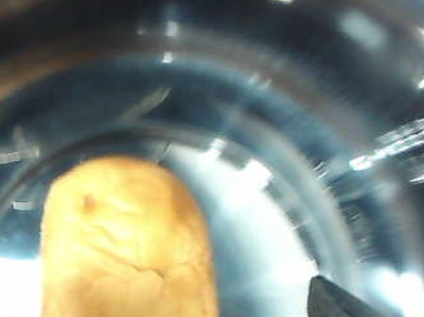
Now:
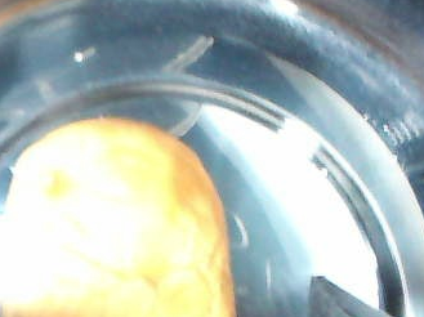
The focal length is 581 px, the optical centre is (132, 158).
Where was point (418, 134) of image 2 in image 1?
[344, 172]
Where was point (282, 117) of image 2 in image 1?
[244, 157]
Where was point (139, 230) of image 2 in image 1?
[150, 237]
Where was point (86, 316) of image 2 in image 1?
[114, 298]
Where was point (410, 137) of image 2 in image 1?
[338, 174]
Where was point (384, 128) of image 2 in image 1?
[320, 166]
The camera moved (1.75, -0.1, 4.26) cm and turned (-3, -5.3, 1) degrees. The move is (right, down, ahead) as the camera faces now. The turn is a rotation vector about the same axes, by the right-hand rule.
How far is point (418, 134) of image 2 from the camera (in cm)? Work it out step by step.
Match in image 1: (344, 172)
Lens distortion: small
Corrected for the turn = (344, 172) rotated by (3, 5.3, -1) degrees = (407, 137)
Shift in x = 407 - 418 = -11 px
Pixels from centre = 407 - 132 = 275 px
Depth = (focal length · move right - pixels from centre · move ahead) / shift = (581 · 1.75 - 275 · 4.26) / (-11) = (1016.75 - 1171.5) / (-11) = -154.75 / (-11) = 14.1 cm
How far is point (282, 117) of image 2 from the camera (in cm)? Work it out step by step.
Match in image 1: (244, 157)
Lens distortion: small
Corrected for the turn = (244, 157) rotated by (3, 5.3, -1) degrees = (301, 124)
Shift in x = 301 - 282 = 19 px
Pixels from centre = 301 - 132 = 169 px
Depth = (focal length · move right - pixels from centre · move ahead) / shift = (581 · 1.75 - 169 · 4.26) / 19 = (1016.75 - 719.94) / 19 = 296.81 / 19 = 15.6 cm
